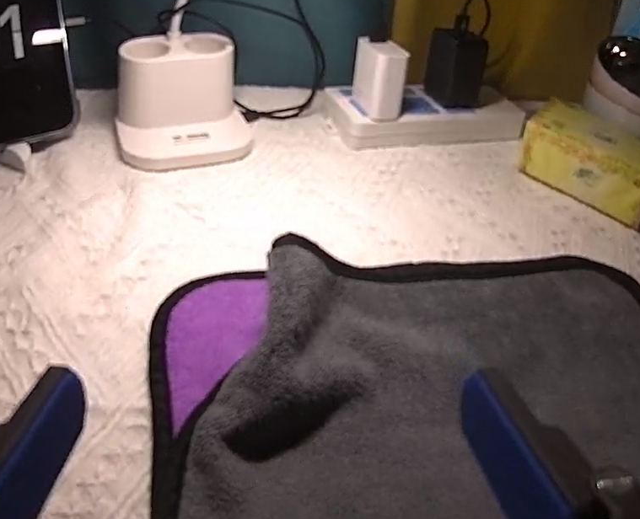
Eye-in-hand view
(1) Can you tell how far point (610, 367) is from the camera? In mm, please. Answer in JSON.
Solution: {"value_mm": 248}
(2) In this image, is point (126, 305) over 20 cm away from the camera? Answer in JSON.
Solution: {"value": true}
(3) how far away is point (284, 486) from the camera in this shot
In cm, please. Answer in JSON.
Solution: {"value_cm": 18.6}
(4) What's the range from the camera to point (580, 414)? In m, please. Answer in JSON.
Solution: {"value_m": 0.224}
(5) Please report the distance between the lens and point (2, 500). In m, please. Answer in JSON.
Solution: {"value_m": 0.067}
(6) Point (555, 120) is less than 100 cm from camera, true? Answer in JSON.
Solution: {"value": true}
